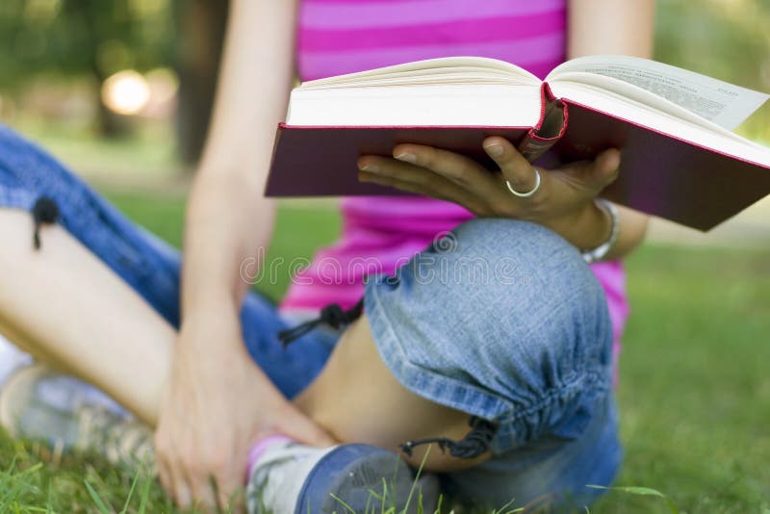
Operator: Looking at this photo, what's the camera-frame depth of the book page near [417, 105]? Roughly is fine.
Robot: 77 centimetres
